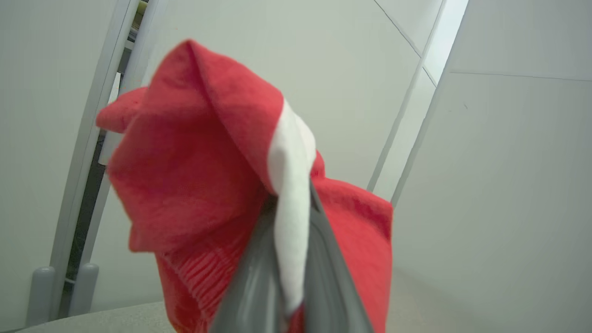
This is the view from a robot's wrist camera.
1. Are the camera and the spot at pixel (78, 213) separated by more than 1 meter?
no
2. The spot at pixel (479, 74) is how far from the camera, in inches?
Looks like 31.9 inches.
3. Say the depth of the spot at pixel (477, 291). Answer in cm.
The spot at pixel (477, 291) sits about 71.5 centimeters away.
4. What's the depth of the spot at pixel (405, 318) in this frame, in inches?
Close to 21.0 inches.
